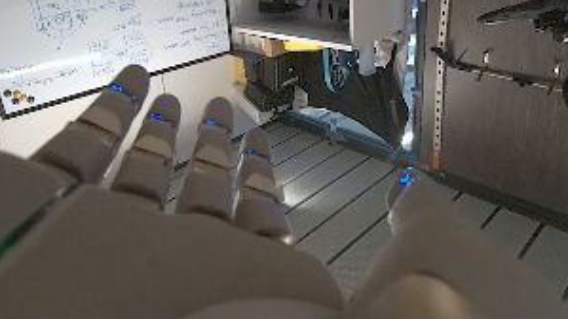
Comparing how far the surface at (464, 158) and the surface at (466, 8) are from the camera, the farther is the surface at (464, 158).
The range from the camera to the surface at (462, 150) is 2.07 metres.
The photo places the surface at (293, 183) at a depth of 2.32 metres.
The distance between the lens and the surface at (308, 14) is 2.15 metres.
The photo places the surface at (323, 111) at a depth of 2.70 metres.
